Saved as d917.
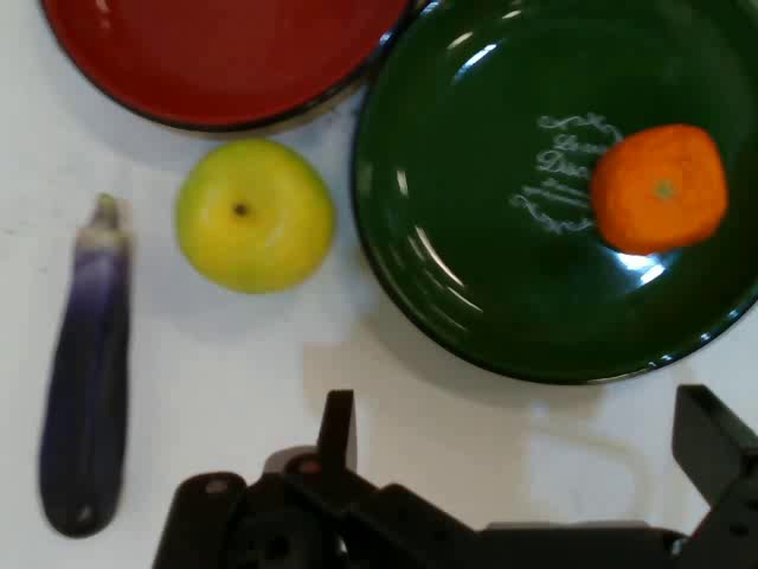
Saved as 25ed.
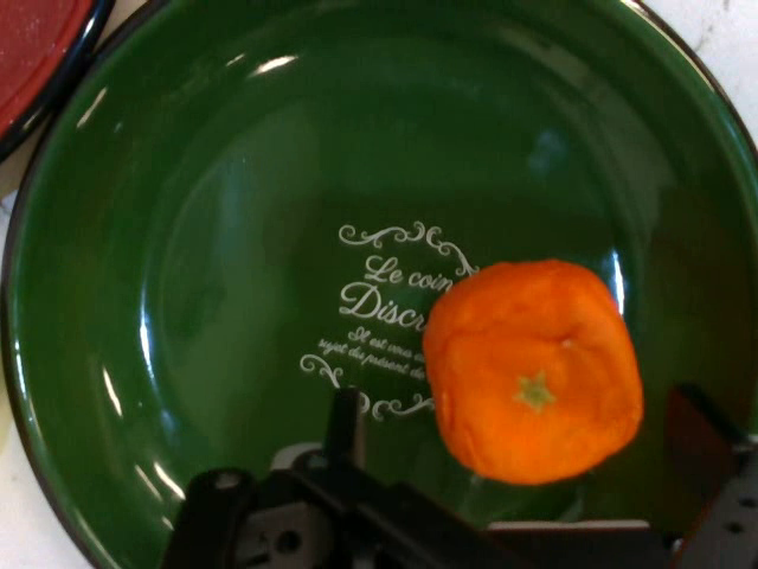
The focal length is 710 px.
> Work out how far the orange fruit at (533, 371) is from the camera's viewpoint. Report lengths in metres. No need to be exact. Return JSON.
{"value_m": 0.19}
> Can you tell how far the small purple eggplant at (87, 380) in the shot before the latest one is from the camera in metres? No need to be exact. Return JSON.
{"value_m": 0.44}
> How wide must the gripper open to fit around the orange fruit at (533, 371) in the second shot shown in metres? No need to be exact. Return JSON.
{"value_m": 0.05}
